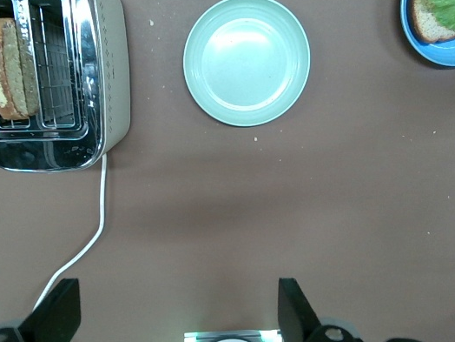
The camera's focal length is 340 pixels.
Should the gripper head left in the camera's view if it wants to get sideways closer to the toaster at pixel (69, 14)?

yes

From the camera's view, if a tape measure were pulled out from the toaster at pixel (69, 14) to reach the gripper, which way would it extend, right or left?

right

